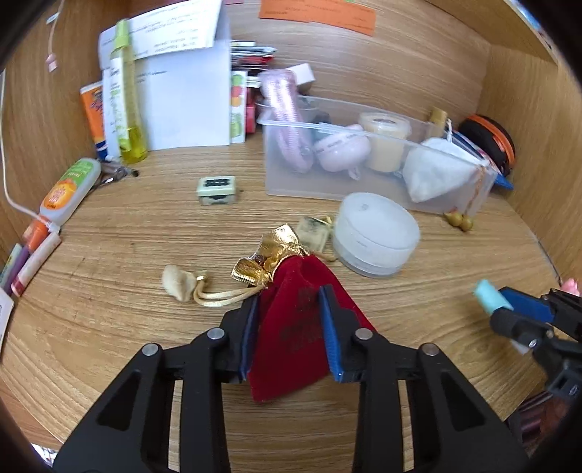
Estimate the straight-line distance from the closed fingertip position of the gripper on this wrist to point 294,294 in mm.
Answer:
28

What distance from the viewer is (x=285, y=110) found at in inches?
7.35

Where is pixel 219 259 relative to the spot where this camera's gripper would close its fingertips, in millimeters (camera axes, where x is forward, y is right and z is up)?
(19, -49, 18)

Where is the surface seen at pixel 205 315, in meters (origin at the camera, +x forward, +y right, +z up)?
(0.118, -0.050, -0.047)

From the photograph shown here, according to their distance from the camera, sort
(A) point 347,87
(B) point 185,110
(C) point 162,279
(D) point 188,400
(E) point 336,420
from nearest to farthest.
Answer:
(D) point 188,400 → (E) point 336,420 → (C) point 162,279 → (B) point 185,110 → (A) point 347,87

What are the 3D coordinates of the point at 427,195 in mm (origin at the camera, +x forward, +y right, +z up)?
(199, 142, 41)

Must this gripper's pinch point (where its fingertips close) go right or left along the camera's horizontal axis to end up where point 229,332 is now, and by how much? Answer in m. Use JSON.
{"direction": "left", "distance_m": 0.024}

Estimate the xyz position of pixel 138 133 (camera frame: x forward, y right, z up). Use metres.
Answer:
(0.234, -0.212, 0.141)

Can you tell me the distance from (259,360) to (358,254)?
8.9cm

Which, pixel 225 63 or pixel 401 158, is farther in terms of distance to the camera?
pixel 225 63

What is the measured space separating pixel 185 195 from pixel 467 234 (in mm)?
310

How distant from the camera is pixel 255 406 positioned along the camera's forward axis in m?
0.084

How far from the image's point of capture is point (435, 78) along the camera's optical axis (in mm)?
312

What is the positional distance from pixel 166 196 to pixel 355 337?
0.207 m

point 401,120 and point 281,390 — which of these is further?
point 401,120

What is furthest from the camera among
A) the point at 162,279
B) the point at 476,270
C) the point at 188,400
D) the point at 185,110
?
the point at 185,110

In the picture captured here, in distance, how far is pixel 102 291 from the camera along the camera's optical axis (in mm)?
113

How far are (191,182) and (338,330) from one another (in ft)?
0.682

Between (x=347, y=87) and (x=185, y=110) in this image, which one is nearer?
(x=185, y=110)

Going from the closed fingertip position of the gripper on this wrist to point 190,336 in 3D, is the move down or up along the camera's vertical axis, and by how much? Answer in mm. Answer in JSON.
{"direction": "down", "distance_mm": 22}

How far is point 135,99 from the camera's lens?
0.674 ft

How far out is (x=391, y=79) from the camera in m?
0.330

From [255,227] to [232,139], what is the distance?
0.188 meters

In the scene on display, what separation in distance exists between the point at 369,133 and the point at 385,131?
7.7 cm

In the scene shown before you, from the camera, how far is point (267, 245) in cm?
12.1

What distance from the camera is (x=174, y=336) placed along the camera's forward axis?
105 mm

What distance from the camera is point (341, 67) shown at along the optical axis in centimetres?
31.9
